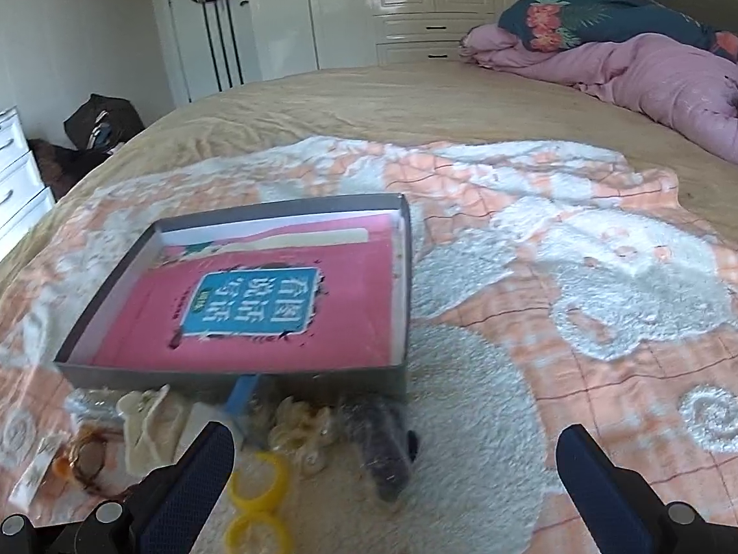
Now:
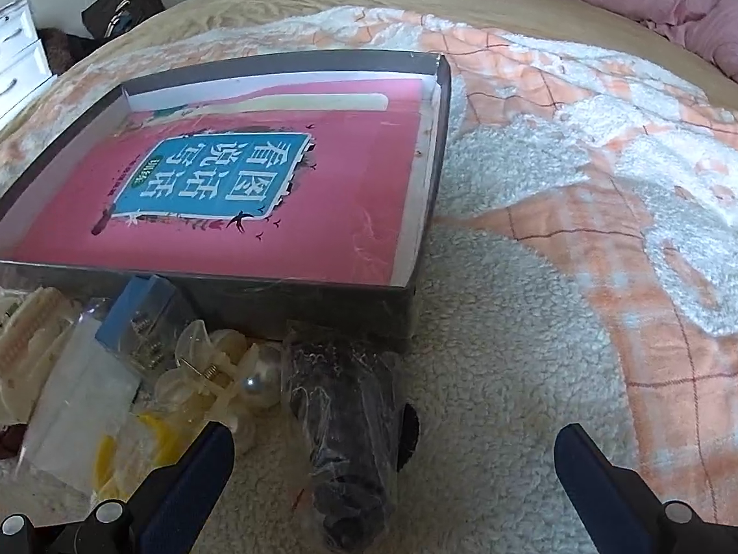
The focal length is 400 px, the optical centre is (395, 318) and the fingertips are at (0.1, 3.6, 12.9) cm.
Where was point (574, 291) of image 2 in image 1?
[500, 352]
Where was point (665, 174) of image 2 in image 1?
[576, 250]
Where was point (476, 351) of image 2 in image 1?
[444, 396]
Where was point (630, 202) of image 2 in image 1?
[543, 282]
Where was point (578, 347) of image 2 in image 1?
[504, 384]
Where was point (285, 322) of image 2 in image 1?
[338, 392]
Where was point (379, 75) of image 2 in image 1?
[358, 213]
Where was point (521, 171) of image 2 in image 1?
[464, 278]
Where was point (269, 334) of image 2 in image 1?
[325, 401]
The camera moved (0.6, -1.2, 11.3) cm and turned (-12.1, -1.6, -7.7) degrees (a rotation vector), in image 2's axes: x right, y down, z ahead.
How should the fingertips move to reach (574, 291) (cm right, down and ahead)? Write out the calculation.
In image 1: (500, 352)
Lens distortion: too large to triangulate
Depth ≈ 15.4 cm
Right of the camera ≈ 7.5 cm
Down from the camera ≈ -1.1 cm
Offset = (right, down, depth) - fingertips = (7.5, -1.1, 15.4) - (0.1, 3.6, 12.9) = (7.4, -4.7, 2.5) cm
If I closed now, would that point be between the fingertips? no
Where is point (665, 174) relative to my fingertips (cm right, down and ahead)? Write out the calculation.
In image 1: (576, 250)
Lens distortion: too large to triangulate
Depth ≈ 23.0 cm
Right of the camera ≈ 19.9 cm
Down from the camera ≈ -10.6 cm
Offset = (right, down, depth) - fingertips = (19.9, -10.6, 23.0) - (0.1, 3.6, 12.9) = (19.8, -14.2, 10.1) cm
If I closed now, would that point be between the fingertips? no
